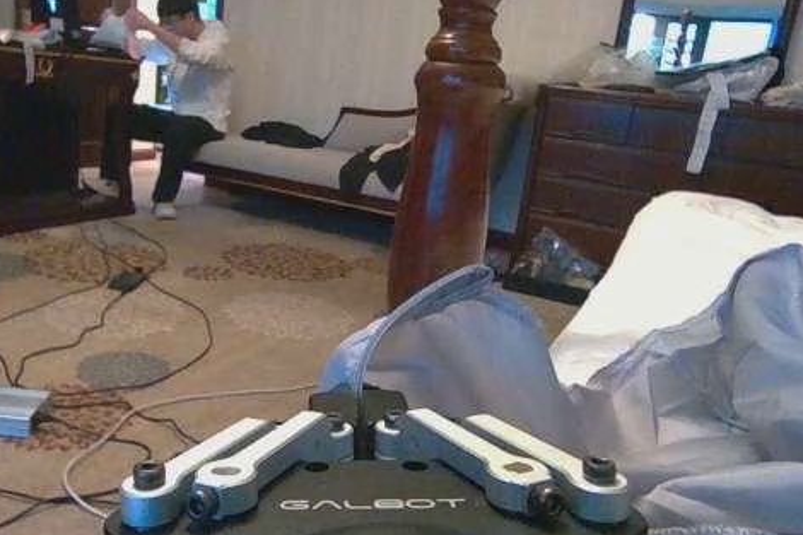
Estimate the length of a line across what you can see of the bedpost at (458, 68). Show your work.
Actual span ~ 7.9 cm
Edge pixels: (425, 64), (503, 75)
Span in pixels = sqrt((503 - 425)**2 + (75 - 64)**2) = 79 px
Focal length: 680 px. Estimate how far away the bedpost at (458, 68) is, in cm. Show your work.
Depth = focal length * actual span / span in pixels = 680 * 7.9 / 79 = 68.0 cm
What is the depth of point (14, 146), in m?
2.964
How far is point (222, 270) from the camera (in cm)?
273.8
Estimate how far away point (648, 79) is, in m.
2.866
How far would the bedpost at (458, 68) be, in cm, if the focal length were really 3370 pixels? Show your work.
Depth = focal length * actual span / span in pixels = 3370 * 7.9 / 79 = 337.0 cm
